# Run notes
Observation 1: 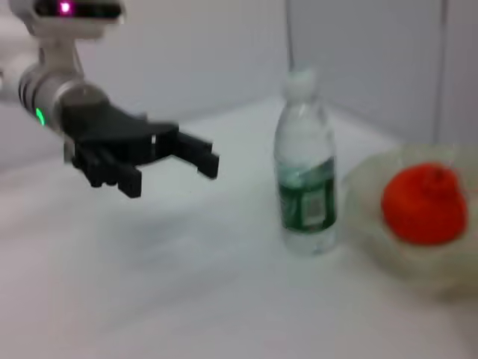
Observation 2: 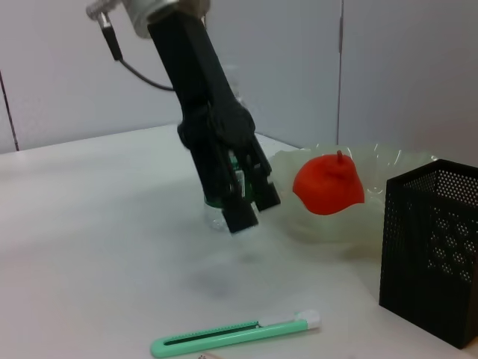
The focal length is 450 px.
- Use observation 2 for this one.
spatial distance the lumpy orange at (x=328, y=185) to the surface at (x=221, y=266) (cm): 15
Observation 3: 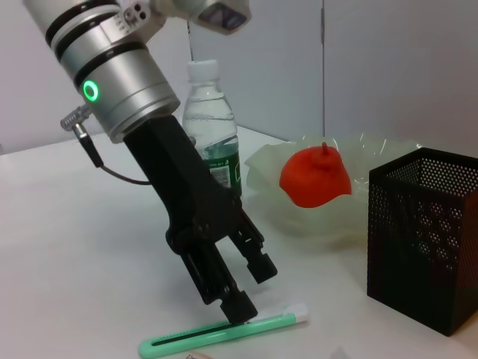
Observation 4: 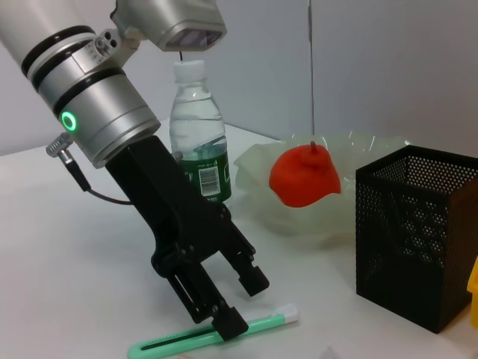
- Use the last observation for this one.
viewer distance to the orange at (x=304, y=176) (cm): 50
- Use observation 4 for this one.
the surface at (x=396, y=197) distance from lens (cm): 31
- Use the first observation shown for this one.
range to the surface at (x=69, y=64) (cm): 44
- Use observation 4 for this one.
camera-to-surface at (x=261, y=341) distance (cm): 34
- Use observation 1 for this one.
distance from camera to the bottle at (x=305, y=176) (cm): 43
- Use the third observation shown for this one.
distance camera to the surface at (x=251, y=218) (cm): 52
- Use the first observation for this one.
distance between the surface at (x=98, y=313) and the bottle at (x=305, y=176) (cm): 24
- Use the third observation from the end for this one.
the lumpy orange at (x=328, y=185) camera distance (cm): 50
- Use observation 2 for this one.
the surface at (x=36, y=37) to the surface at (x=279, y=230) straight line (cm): 60
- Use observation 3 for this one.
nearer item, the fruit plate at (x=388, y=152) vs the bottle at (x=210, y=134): bottle
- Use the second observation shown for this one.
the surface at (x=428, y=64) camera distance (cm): 54
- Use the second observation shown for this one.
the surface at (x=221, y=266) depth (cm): 44
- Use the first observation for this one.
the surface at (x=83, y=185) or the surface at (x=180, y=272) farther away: surface at (x=83, y=185)
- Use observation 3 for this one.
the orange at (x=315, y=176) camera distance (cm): 50
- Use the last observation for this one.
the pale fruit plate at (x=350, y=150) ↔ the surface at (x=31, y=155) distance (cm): 57
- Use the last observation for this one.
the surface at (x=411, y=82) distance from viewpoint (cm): 53
